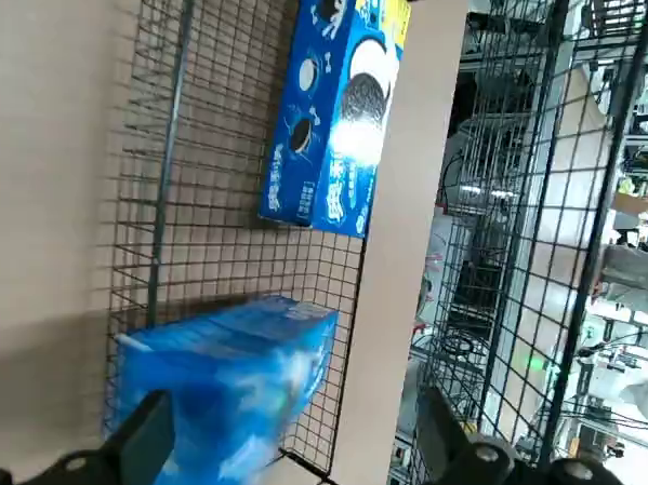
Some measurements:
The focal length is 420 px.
greater camera distance (point x=301, y=438, the blue packet at x=223, y=372): point x=301, y=438
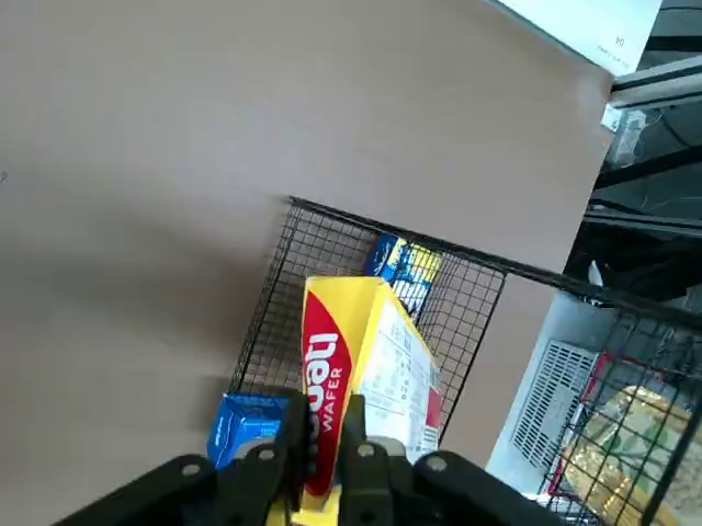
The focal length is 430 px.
greater camera distance (the long yellow box at x=352, y=370, point x=255, y=24): point x=255, y=24
